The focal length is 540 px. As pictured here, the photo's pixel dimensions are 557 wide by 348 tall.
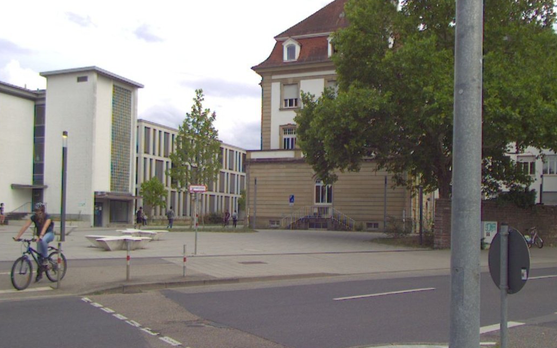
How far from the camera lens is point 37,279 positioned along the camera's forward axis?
11161 millimetres

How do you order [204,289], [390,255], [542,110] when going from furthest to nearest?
[542,110] > [390,255] > [204,289]

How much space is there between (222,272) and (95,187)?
34.7m

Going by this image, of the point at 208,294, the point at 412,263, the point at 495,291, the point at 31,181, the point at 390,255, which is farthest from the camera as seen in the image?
the point at 31,181

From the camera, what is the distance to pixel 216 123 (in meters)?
37.4

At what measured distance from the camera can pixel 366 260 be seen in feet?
56.6

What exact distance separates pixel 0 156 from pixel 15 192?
126 inches

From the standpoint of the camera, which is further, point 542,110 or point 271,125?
point 271,125

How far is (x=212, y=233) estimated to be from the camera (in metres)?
25.1

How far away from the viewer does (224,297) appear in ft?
31.7

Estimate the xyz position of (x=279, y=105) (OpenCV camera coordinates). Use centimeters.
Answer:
(4, -625, 5172)

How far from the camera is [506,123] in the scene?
2326cm

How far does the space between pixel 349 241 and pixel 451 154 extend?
19838 millimetres

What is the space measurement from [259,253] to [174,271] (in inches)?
202

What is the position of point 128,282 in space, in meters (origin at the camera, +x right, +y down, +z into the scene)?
(-3.25, 2.25, 11.39)

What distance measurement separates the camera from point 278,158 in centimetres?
4779

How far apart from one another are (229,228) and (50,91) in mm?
25959

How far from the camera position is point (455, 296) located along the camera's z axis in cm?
437

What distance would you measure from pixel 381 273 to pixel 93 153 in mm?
36907

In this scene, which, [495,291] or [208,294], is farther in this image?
[208,294]

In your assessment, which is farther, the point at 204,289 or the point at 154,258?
the point at 154,258

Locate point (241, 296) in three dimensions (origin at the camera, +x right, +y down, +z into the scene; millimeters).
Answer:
(-682, 2164, 9765)

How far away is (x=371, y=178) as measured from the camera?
44.6 metres
